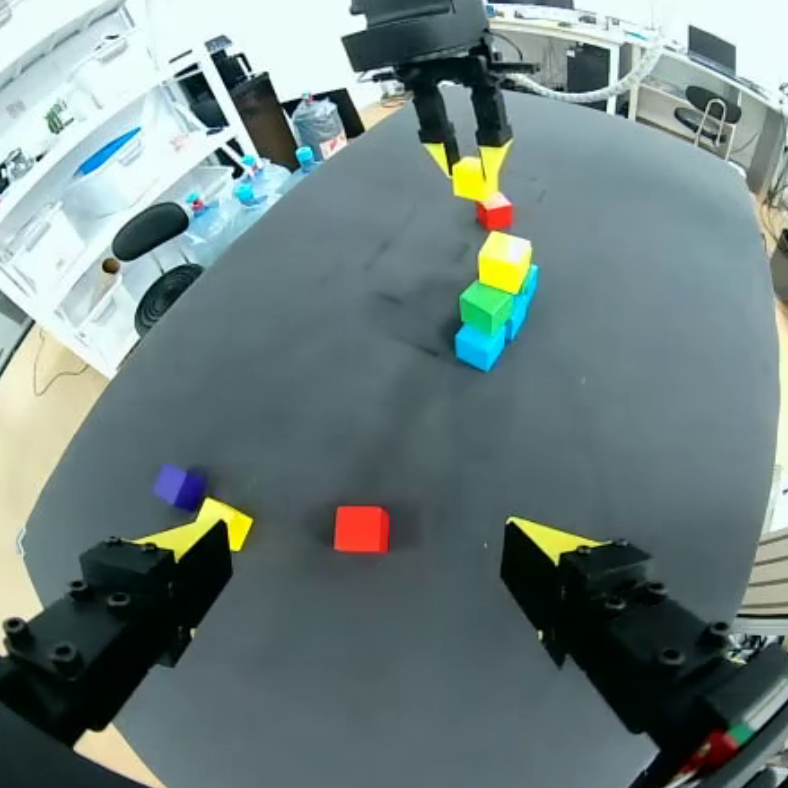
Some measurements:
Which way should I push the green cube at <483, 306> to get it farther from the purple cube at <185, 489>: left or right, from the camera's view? right
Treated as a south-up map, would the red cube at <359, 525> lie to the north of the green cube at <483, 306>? yes
